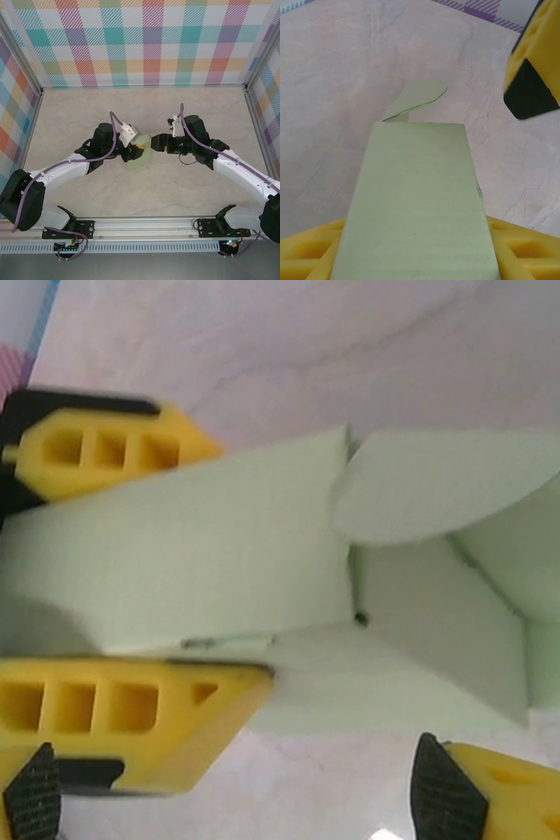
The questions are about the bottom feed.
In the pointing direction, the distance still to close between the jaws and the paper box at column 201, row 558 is 4.8cm.
